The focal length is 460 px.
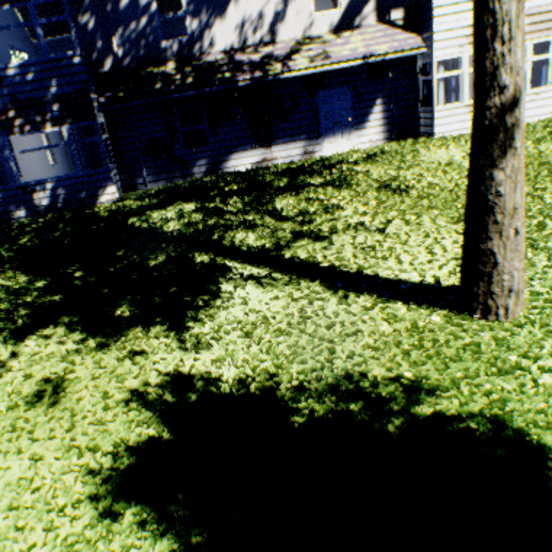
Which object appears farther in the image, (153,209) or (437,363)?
(153,209)

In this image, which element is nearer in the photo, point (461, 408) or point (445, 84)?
point (461, 408)

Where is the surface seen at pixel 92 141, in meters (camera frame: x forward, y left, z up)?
(14.78, 6.05, 4.39)

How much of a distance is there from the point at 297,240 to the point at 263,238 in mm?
757

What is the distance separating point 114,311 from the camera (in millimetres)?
7871

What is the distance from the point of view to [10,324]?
7.88 meters

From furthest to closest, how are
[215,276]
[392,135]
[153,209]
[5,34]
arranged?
1. [5,34]
2. [392,135]
3. [153,209]
4. [215,276]

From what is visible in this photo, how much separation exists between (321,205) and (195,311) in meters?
5.14

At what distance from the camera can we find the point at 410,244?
9.21m

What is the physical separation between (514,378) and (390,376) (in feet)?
4.59

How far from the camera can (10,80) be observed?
1363 cm

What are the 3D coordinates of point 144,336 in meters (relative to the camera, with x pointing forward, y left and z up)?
(7.06, 2.06, -0.94)

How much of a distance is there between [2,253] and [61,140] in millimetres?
15988

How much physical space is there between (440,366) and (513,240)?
196 centimetres

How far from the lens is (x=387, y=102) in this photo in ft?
55.1

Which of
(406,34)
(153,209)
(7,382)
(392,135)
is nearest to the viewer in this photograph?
(7,382)

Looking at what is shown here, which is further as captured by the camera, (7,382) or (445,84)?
(445,84)

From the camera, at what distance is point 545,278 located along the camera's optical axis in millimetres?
7578

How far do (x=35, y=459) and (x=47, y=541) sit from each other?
1.17 m

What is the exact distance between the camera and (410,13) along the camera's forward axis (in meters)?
16.0

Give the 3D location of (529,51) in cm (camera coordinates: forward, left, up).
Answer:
(1585, -803, 717)

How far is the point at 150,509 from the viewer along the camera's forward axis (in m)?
4.50

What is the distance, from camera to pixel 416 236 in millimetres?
9459
